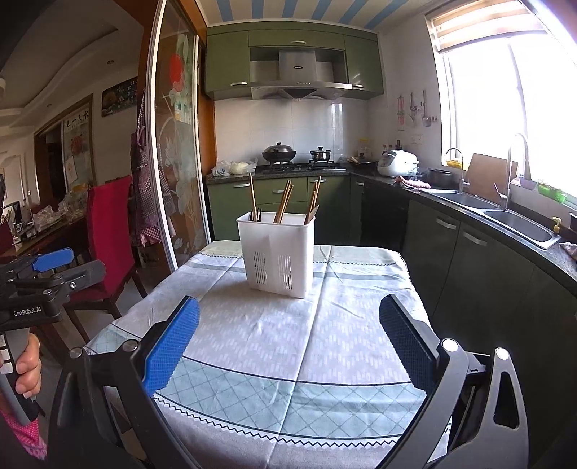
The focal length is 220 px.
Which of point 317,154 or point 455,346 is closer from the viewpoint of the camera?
point 455,346

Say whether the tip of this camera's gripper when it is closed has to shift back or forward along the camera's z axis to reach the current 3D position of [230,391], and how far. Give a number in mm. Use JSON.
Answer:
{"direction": "forward", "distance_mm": 110}

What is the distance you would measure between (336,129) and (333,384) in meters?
2.44

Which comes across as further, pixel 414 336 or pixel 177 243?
pixel 177 243

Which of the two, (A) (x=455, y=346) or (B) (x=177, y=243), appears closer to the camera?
(A) (x=455, y=346)

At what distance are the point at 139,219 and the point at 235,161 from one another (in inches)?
50.90

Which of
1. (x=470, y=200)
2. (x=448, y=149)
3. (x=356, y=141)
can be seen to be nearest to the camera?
(x=470, y=200)

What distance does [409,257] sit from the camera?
3.653 feet

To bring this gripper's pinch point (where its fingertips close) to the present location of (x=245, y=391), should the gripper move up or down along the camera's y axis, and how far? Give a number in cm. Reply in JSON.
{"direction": "down", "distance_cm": 16.7}

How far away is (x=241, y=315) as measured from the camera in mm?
389

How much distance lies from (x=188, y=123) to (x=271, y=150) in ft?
2.62

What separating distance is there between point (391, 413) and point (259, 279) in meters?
0.35

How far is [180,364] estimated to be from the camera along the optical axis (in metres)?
0.28

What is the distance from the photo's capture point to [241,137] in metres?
2.12

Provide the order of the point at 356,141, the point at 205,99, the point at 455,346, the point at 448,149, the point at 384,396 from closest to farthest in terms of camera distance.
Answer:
the point at 455,346 → the point at 384,396 → the point at 448,149 → the point at 205,99 → the point at 356,141

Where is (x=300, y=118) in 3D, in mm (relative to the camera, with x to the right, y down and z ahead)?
(144, -1268, 2114)

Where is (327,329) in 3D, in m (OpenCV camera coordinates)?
(0.069, 0.153, 0.346)

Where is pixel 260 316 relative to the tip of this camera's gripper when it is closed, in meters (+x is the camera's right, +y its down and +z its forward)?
(-0.049, 0.106, 0.255)

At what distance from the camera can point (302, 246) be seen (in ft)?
1.25

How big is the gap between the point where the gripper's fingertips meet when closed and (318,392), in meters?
0.20

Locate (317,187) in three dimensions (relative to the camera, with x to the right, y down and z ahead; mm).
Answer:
(56, -91, 394)

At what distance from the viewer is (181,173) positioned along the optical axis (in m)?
1.27

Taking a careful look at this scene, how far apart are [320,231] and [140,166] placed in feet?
5.18

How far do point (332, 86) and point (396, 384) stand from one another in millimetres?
2075

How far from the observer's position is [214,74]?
152.1 cm

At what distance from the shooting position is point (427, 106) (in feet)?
4.22

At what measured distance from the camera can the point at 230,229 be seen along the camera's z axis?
195.0 cm
